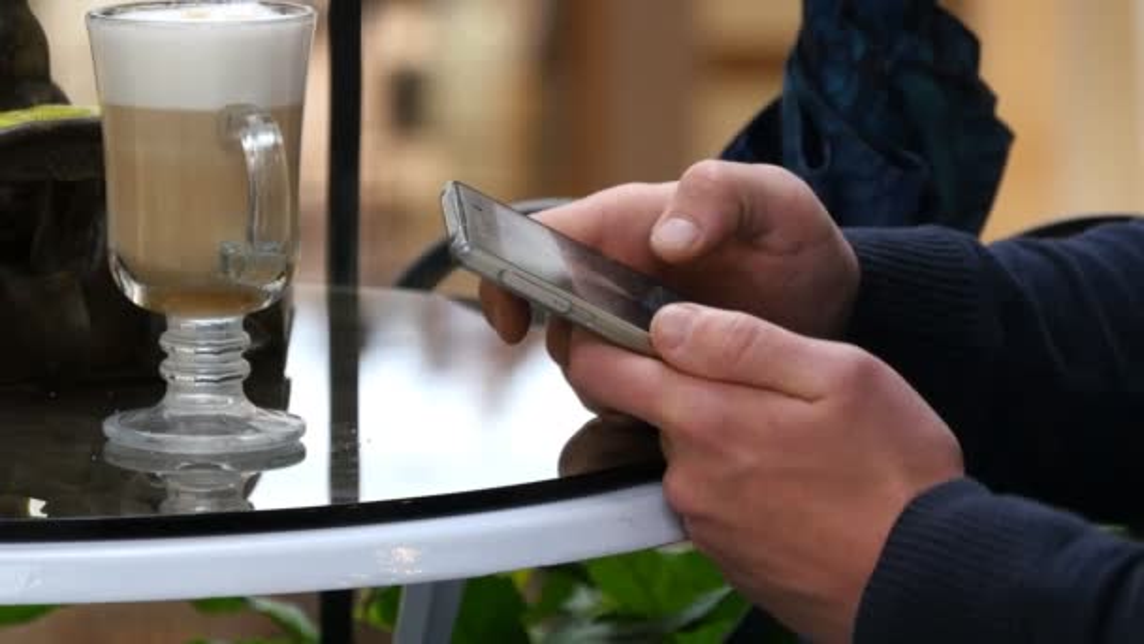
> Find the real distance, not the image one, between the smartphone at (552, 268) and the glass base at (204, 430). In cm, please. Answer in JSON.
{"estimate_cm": 14.2}
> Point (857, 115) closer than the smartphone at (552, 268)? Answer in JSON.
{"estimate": false}
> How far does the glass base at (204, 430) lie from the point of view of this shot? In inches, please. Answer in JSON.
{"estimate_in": 42.9}
